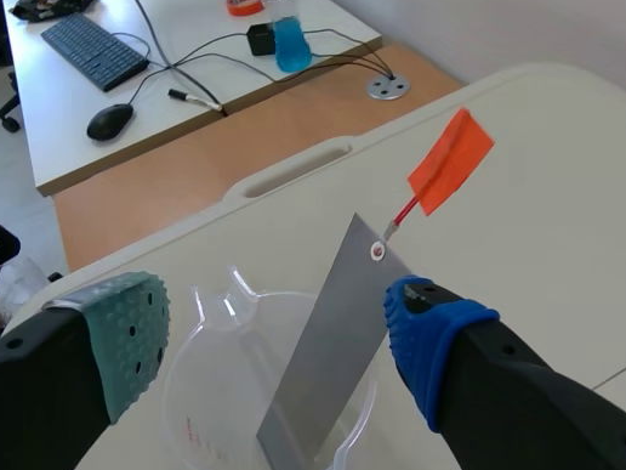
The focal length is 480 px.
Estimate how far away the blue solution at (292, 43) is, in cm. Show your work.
Actual size ≈ 5.7 cm
Opposite edges: (276, 49), (305, 40)
Apparent size = √((305 - 276)² + (49 - 40)²) = 30 px
Depth = focal length × actual size / apparent size = 480 × 5.7 / 30 = 91.2 cm
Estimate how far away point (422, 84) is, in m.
0.822
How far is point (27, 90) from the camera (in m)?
1.028
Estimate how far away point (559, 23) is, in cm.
59.4
